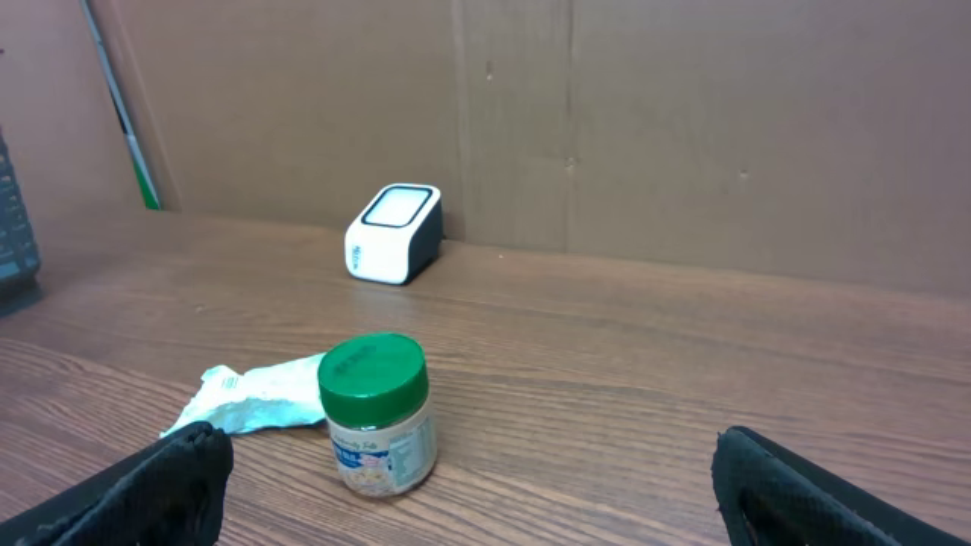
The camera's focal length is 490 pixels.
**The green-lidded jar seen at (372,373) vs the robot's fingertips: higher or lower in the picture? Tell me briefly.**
The green-lidded jar seen at (372,373) is higher in the picture.

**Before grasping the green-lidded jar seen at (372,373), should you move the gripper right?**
No.

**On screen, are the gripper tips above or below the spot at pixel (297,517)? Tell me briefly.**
In the frame, the gripper tips are above the spot at pixel (297,517).

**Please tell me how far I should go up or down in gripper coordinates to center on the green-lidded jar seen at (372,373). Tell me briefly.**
It's 0.106m down.

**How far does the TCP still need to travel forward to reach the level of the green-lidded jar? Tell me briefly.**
0.168m forward.

